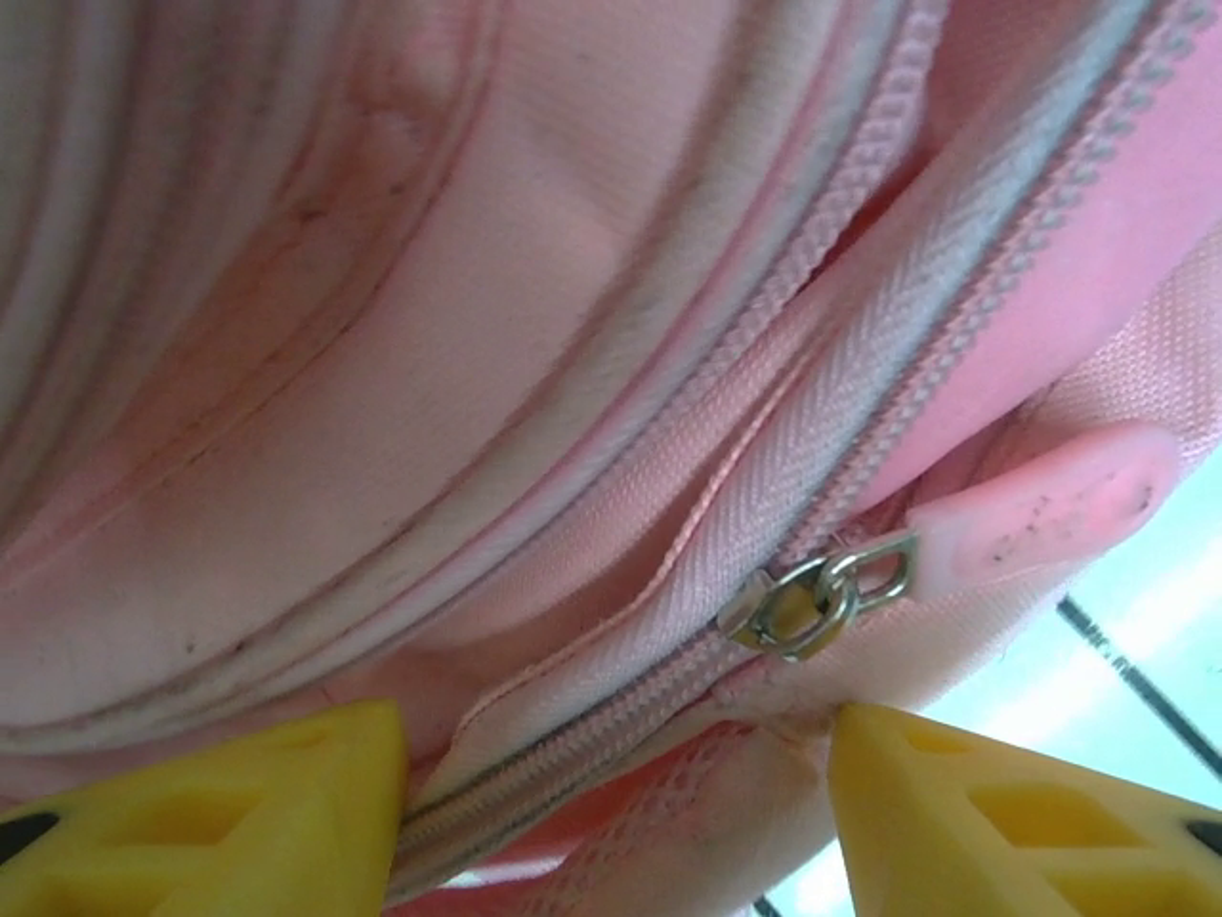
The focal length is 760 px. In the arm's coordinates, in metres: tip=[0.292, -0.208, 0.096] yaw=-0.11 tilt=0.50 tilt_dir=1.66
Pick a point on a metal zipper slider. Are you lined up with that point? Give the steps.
Metal zipper slider: pixel (812, 598)
Where the gripper would land: (618, 738)
Gap right in the picture ≈ 0.022 m
Gap up in the picture ≈ 0.019 m
Picture right, in the arm's axes = (cos(yaw), sin(yaw)) = (cos(-0.11), sin(-0.11)) = (0.994, -0.110)
Picture up, in the arm's axes = (-sin(yaw), cos(yaw)) = (0.110, 0.994)
Move = gap right × picture right + gap up × picture up = 0.022 × (0.994, -0.110) + 0.019 × (0.110, 0.994) = (0.024, 0.016) m
Goal = tip + move = (0.292, -0.208) + (0.024, 0.016) = (0.316, -0.192) m
Distance to move = √(0.024² + 0.016²) = 0.029 m
Lined up (within 0.02 m)? 0.029 ≥ 0.02, so no
